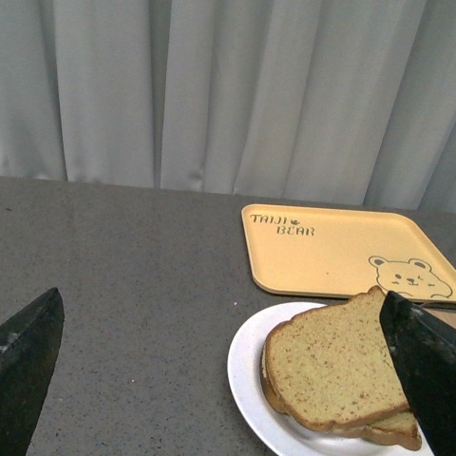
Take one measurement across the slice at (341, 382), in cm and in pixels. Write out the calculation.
Real size ≈ 11.5 cm
Endpoints: (315, 309), (358, 428)
Size in pixels = sqrt((358 - 315)^2 + (428 - 309)^2) = 127 px
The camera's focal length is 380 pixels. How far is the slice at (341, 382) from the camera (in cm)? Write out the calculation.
Depth = focal length * real size / size in pixels = 380 * 11.5 / 127 = 34.4 cm
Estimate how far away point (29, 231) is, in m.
0.609
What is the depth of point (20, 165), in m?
0.754
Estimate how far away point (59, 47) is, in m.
0.615
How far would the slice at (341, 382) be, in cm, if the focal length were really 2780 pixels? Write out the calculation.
Depth = focal length * real size / size in pixels = 2780 * 11.5 / 127 = 251.7 cm
